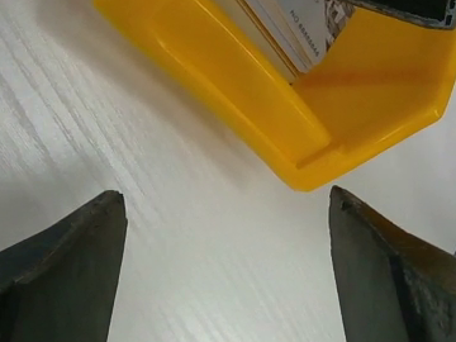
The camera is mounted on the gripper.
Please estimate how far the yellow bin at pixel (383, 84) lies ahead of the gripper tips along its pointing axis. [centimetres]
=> 7.2 cm
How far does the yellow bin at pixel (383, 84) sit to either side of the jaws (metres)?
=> Right 0.067 m
